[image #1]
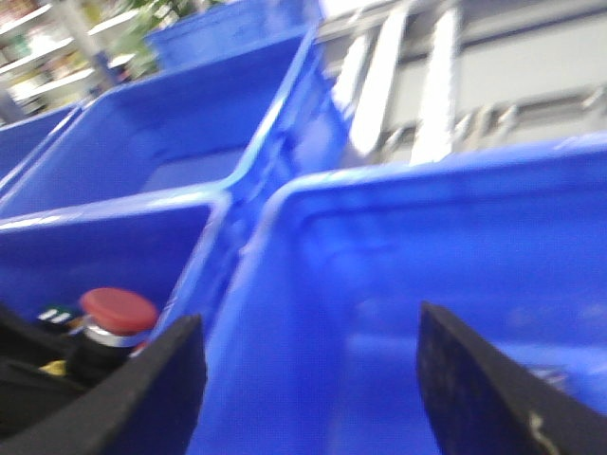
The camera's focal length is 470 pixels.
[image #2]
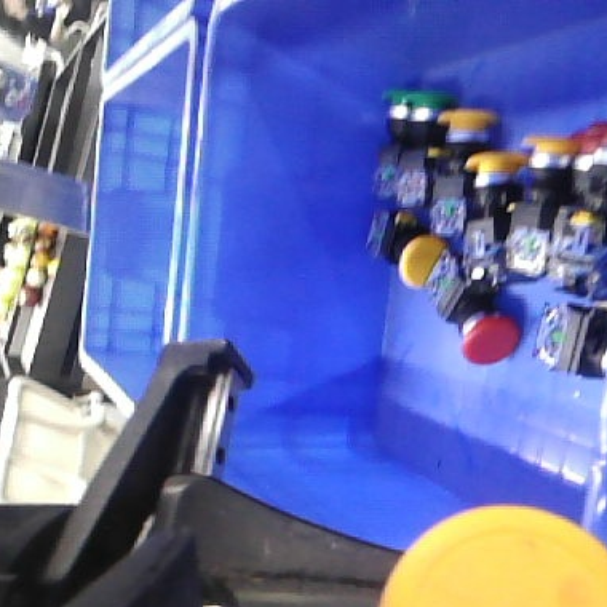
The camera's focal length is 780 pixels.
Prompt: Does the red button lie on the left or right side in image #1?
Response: left

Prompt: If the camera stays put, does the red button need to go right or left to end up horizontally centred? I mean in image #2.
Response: left

